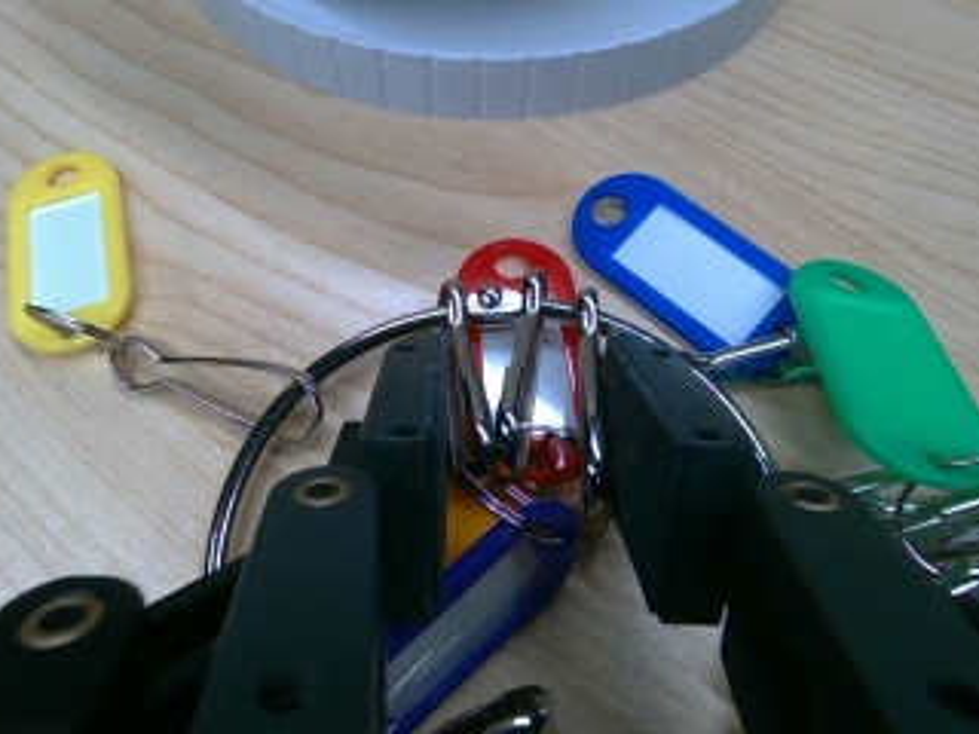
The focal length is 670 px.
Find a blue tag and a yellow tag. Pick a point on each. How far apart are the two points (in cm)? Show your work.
Blue tag: pixel (665, 252), depth ≈ 12.1 cm
Yellow tag: pixel (65, 258), depth ≈ 12.4 cm
Difference across the image ≈ 11.1 cm
Depth difference = 12.4 - 12.1 = 0.3 cm
Distance = √(difference across the image² + depth difference²) = √(11.1² + 0.3²) = 11.1 cm
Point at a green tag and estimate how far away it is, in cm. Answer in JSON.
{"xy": [910, 414], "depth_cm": 9.3}
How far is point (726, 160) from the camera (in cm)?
14.0
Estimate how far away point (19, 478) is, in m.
0.109
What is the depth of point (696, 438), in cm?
6.8
